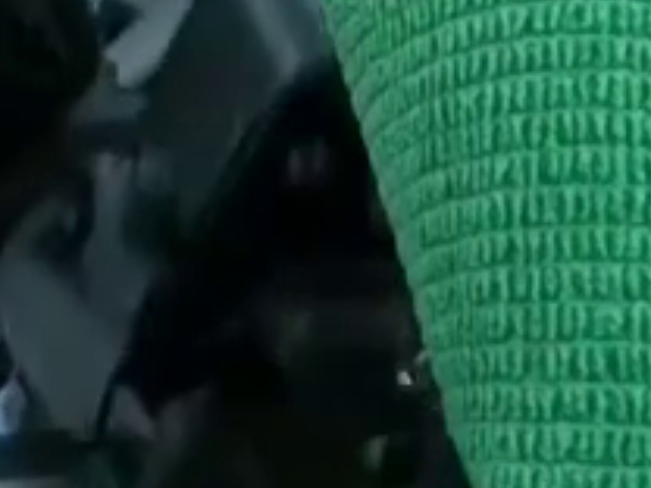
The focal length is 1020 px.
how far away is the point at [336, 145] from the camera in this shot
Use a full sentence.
The point at [336, 145] has a depth from the camera of 15.6 cm.
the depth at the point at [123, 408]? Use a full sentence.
The point at [123, 408] appears at a camera distance of 16.1 cm.
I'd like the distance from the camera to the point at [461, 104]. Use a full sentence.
From where the picture was taken, the point at [461, 104] is about 7.8 cm away.
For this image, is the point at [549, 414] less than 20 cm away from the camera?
Yes.
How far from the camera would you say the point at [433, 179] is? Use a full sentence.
The camera sees the point at [433, 179] at a depth of 8.0 cm.
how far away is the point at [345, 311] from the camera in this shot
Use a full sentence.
Relative to the camera, the point at [345, 311] sits at a depth of 16.2 cm.
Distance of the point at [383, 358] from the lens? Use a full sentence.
The camera's distance to the point at [383, 358] comes out to 16.1 cm.
